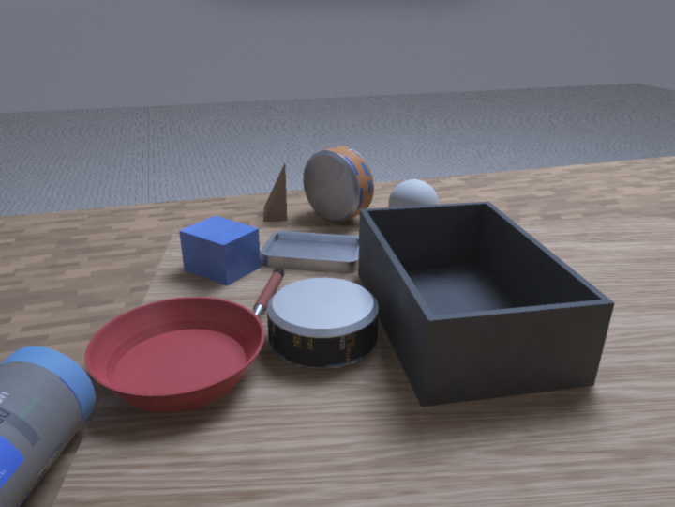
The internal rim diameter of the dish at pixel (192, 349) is 0.117 meters.
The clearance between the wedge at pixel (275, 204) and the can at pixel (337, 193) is 0.021 meters.
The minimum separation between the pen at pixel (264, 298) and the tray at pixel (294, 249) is 0.020 meters.
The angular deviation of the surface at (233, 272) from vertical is 0°.
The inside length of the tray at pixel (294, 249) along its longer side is 0.090 meters.
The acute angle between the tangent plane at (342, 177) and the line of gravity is 0°.
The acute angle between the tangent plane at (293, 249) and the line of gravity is 90°.
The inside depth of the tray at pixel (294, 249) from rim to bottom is 0.008 meters.
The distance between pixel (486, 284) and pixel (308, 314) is 0.195 meters.
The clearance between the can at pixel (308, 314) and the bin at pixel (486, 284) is 0.009 meters.
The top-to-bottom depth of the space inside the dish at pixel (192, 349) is 0.021 meters.
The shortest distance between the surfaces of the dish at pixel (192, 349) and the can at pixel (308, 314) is 0.006 meters.
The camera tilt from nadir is 65°.
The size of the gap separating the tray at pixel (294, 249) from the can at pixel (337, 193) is 0.047 meters.
